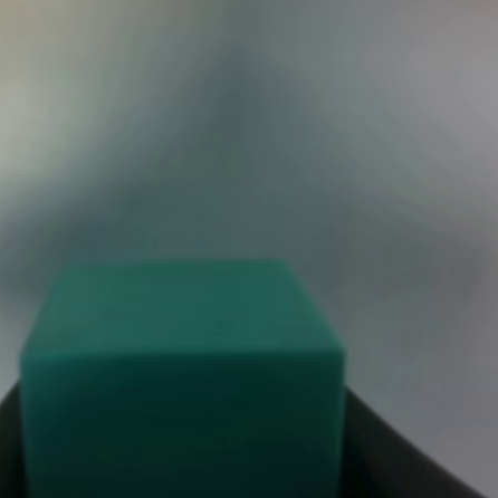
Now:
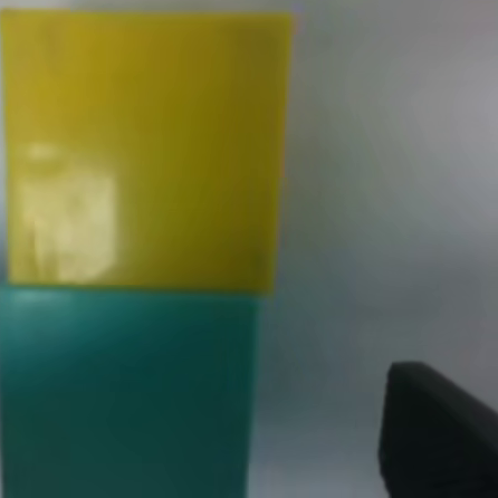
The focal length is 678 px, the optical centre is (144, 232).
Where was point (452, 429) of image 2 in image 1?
on the gripper
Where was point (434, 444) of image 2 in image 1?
on the gripper
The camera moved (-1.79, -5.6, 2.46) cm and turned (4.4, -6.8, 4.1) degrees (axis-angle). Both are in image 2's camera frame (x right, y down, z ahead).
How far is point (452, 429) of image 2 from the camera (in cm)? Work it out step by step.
In image 1: it moves with the camera, so can't triangulate
Depth: about 9.4 cm
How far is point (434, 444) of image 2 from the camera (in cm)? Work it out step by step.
In image 1: it moves with the camera, so can't triangulate
Depth: about 9.9 cm
